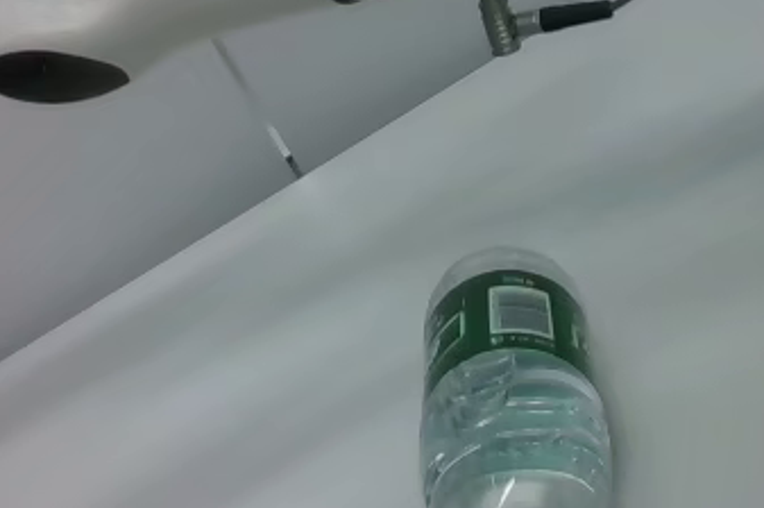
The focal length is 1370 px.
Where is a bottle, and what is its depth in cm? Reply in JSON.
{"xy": [513, 425], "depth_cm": 40.7}
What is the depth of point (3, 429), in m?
0.720
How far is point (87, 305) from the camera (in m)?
0.849
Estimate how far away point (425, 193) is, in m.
0.736
